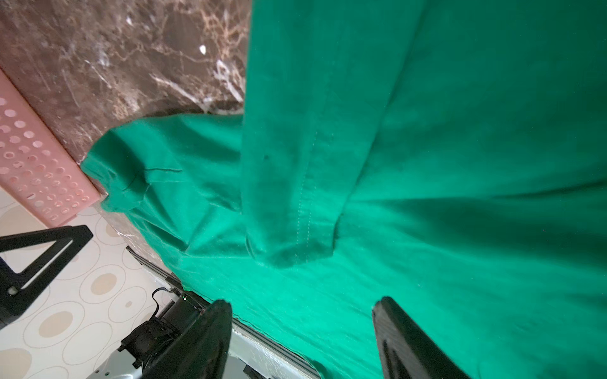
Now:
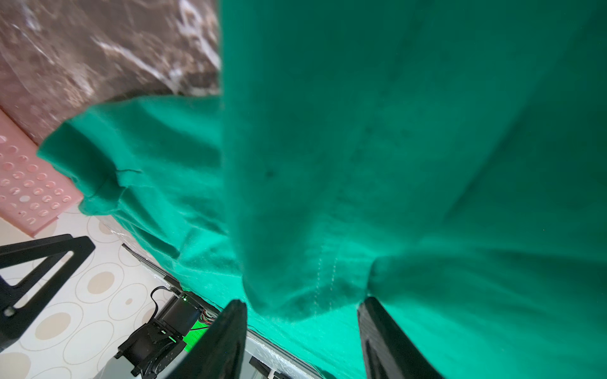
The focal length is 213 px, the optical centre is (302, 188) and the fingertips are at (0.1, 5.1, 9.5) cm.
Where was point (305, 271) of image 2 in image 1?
[288, 229]
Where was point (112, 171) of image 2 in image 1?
[141, 170]
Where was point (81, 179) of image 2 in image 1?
[118, 175]
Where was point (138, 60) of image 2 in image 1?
[182, 90]
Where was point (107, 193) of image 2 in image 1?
[137, 187]
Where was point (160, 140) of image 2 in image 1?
[193, 143]
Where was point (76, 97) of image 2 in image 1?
[123, 112]
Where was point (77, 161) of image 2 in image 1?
[116, 160]
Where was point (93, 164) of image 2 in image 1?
[127, 163]
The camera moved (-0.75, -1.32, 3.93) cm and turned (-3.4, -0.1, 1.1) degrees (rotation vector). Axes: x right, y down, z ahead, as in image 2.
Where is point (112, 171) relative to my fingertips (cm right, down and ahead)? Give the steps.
In image 1: (141, 170)
Lens distortion: small
With the camera's turn undone = (141, 170) rotated by (3.4, 0.1, -1.1) degrees = (140, 160)
Parallax in x = 140 − 112 = 28 px
Pixels from centre = 140 − 302 = -162 px
Depth = (focal length × move right − pixels from centre × move ahead) ÷ parallax = (213 × (-0.75) − (-162) × 3.93) ÷ 28 = (-159.75 − (-636.66)) ÷ 28 = 476.91 ÷ 28 = 17.0 cm
Right of the camera = (x − centre x) × depth ÷ focal length = (112 − 302) × 17.0 ÷ 213 = -15.2 cm
Down from the camera = (y − centre y) × depth ÷ focal length = (171 − 188) × 17.0 ÷ 213 = -1.4 cm
Offset = (right, down, depth) − fingertips = (-15.2, -1.4, 17.0) − (0.1, 5.1, 9.5) = (-15.3, -6.5, 7.5) cm
Between the fingers? no
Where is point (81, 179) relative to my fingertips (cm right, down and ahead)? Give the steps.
In image 1: (118, 175)
Lens distortion: small
With the camera's turn undone = (118, 175) rotated by (3.4, 0.1, -1.1) degrees = (117, 166)
Parallax in x = 117 − 81 = 36 px
Pixels from centre = 117 − 302 = -185 px
Depth = (focal length × move right − pixels from centre × move ahead) ÷ parallax = (213 × (-0.75) − (-185) × 3.93) ÷ 36 = (-159.75 − (-727.05)) ÷ 36 = 567.3 ÷ 36 = 15.8 cm
Right of the camera = (x − centre x) × depth ÷ focal length = (81 − 302) × 15.8 ÷ 213 = -16.4 cm
Down from the camera = (y − centre y) × depth ÷ focal length = (179 − 188) × 15.8 ÷ 213 = -0.7 cm
Offset = (right, down, depth) − fingertips = (-16.4, -0.7, 15.8) − (0.1, 5.1, 9.5) = (-16.5, -5.8, 6.3) cm
Between the fingers? no
